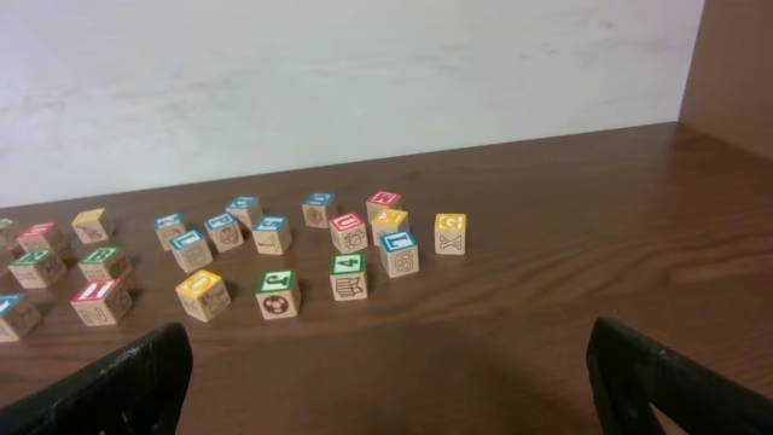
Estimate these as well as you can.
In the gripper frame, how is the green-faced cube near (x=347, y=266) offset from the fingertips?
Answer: left by 1.3 inches, then down by 4.5 inches, then forward by 9.0 inches
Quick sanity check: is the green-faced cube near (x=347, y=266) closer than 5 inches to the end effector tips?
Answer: nope
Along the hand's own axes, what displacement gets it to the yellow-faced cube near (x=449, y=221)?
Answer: right by 2.6 inches, then down by 3.9 inches, then forward by 11.2 inches
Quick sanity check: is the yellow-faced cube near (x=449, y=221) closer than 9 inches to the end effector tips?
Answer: nope
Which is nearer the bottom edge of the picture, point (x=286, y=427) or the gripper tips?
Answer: point (x=286, y=427)
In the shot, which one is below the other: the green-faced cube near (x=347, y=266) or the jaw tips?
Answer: the jaw tips
